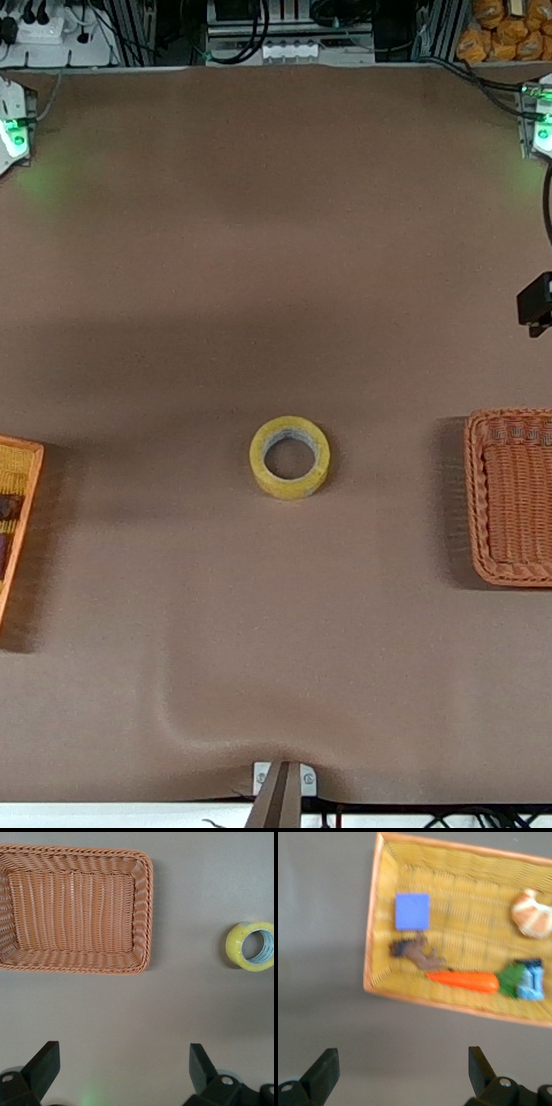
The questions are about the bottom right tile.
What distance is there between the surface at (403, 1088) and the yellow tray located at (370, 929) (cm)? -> 38.2cm.
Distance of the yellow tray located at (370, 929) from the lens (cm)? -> 40.5cm.
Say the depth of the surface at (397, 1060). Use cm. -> 51.6cm.
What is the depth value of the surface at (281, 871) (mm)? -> 463mm.
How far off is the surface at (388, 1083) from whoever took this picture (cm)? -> 52.8cm.
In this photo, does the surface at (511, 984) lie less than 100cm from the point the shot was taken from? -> Yes.
